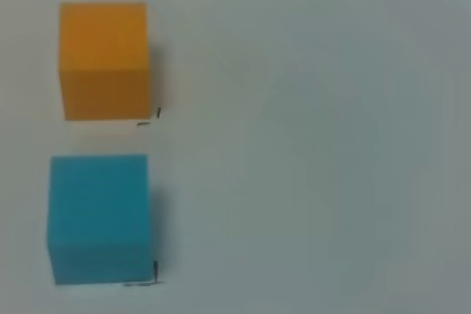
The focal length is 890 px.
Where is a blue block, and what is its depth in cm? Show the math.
Pixel: (101, 218)
Edges: (99, 156), (102, 283)
Size in pixels = √((102 - 99)² + (283 - 156)²) = 127 px
Real size ≈ 5.4 cm
Depth = focal length × real size / size in pixels = 890 × 5.4 / 127 = 37.8 cm
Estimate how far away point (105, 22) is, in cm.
40.8
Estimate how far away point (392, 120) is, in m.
0.440
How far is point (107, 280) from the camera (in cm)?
37.7
